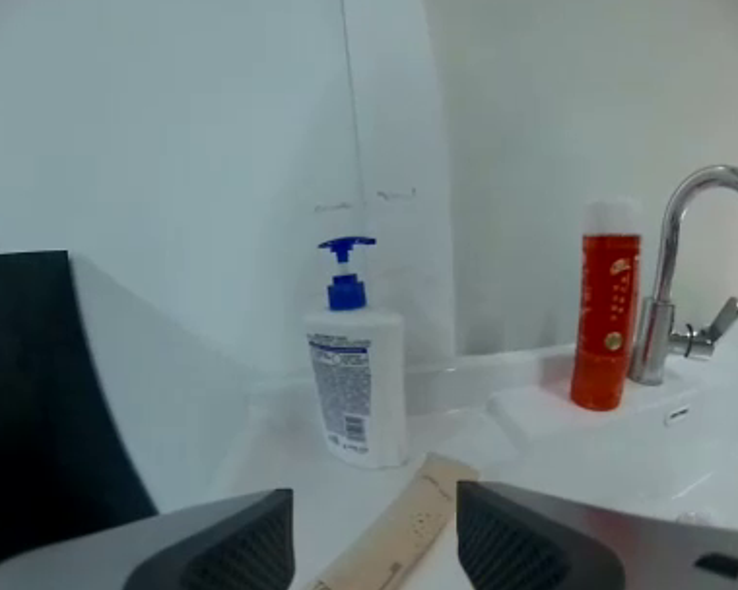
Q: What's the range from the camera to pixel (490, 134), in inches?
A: 18.1
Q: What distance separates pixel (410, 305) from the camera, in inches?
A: 12.8
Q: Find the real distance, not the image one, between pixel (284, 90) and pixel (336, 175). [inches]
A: 4.8
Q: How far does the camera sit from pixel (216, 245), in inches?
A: 12.7
